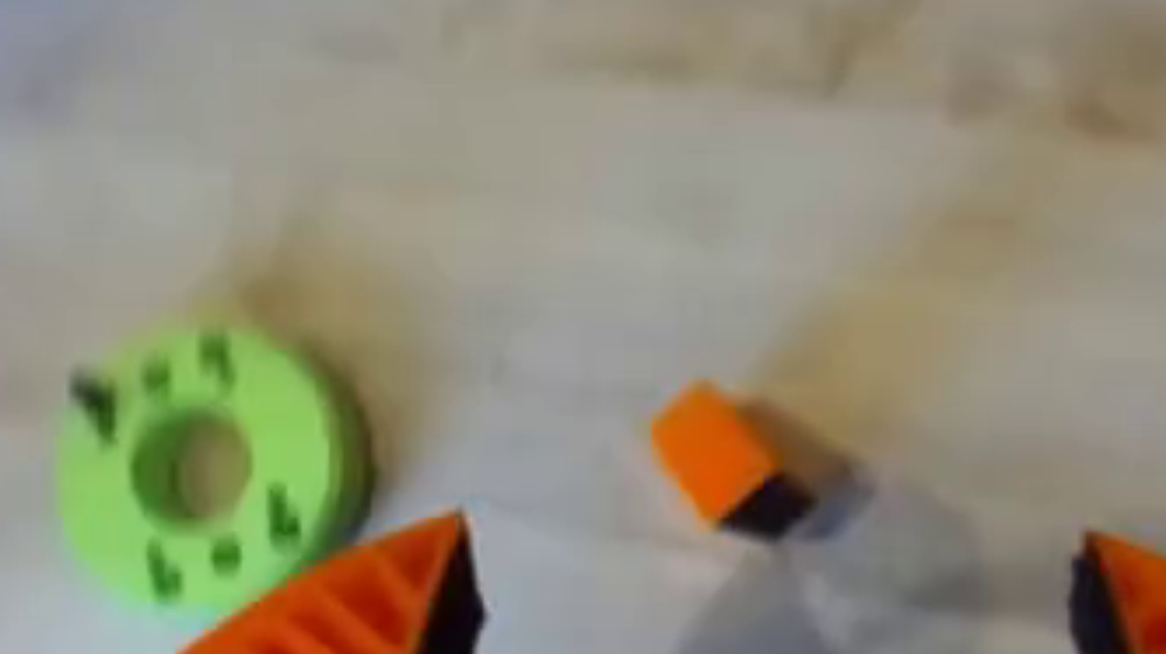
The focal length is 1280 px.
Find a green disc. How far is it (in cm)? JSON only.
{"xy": [211, 393], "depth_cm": 36.3}
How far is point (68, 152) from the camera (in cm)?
40.0
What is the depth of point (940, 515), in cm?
34.7
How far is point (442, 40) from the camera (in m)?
0.383
